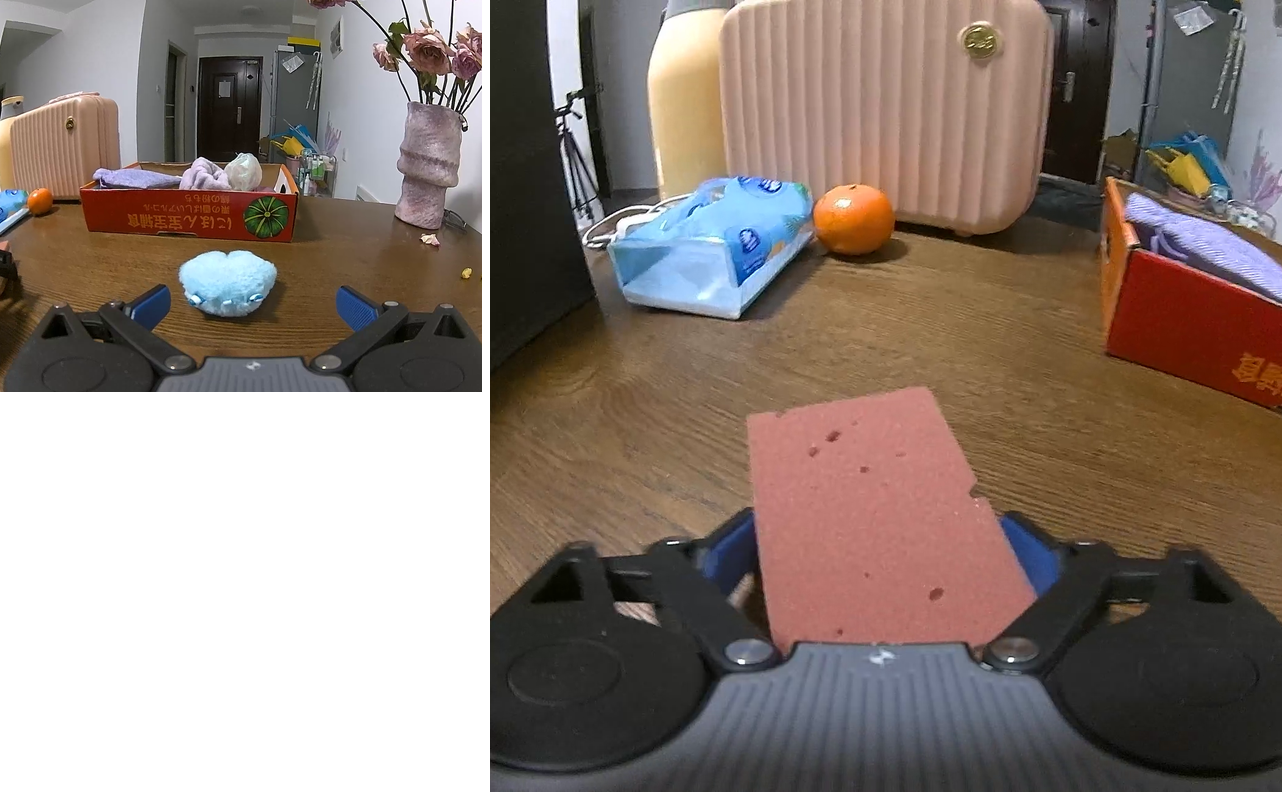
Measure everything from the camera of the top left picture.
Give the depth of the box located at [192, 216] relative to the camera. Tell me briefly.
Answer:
Roughly 33.9 cm from the viewpoint.
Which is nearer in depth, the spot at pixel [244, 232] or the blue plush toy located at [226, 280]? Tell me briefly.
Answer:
The blue plush toy located at [226, 280], I think.
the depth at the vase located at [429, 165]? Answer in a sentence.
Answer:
I'd say 36.9 cm.
